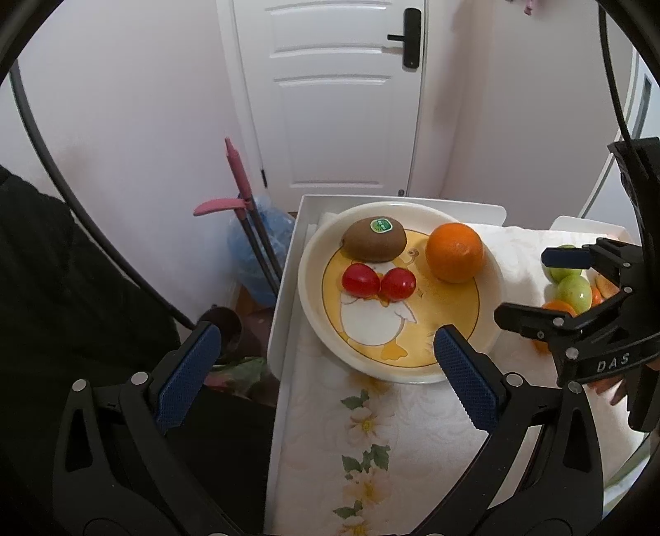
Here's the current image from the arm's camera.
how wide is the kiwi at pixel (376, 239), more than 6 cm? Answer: No.
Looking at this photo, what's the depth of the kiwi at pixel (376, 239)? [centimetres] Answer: Approximately 23.5 cm.
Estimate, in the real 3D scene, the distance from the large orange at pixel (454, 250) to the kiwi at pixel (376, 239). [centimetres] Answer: Approximately 7.4 cm.
